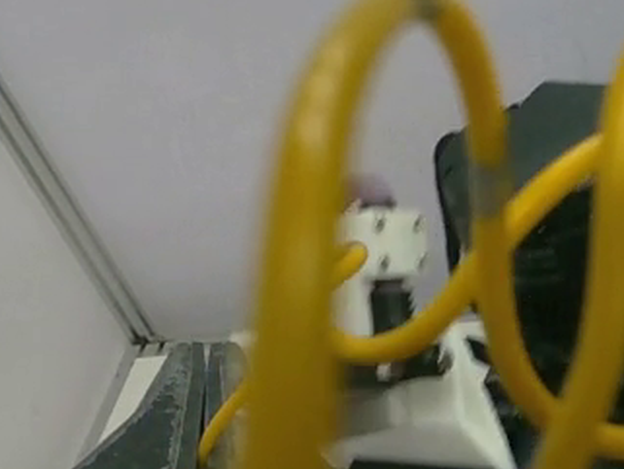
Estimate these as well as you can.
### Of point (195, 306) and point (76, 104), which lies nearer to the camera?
Point (76, 104) is closer.

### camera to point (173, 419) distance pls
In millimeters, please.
About 102 mm from the camera.

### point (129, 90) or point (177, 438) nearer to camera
The nearer one is point (177, 438).

